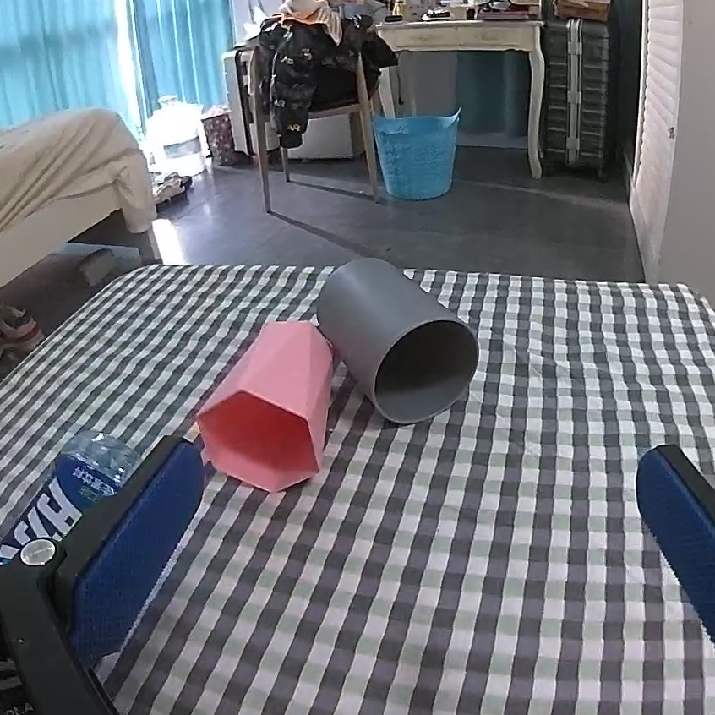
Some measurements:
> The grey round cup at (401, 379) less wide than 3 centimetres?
no
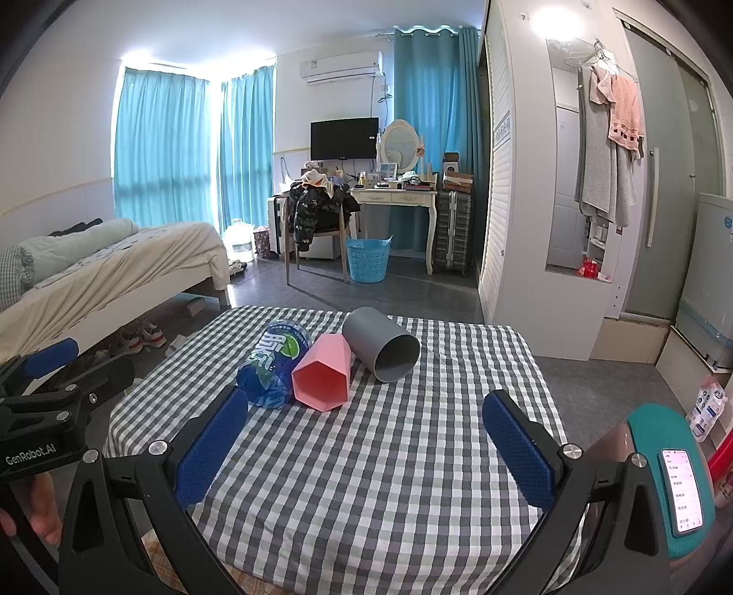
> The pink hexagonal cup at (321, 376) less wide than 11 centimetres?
yes
